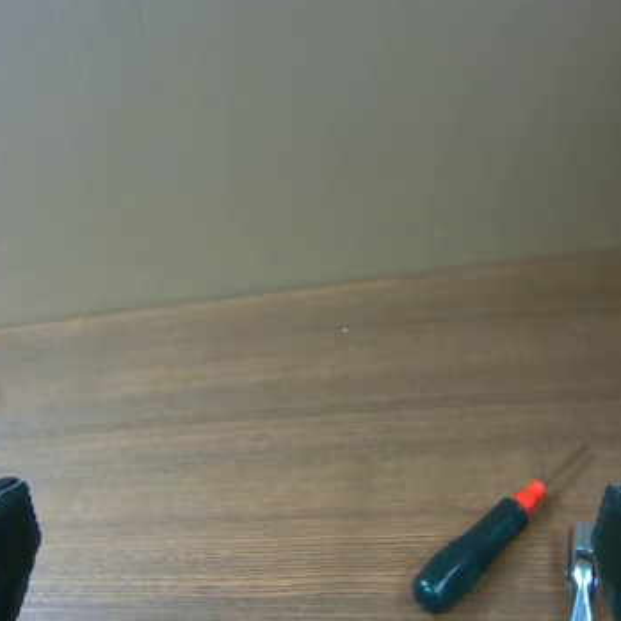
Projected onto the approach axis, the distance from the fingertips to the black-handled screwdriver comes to 0.121 metres.
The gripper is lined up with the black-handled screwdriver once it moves 0.063 metres right and 0.161 metres down.
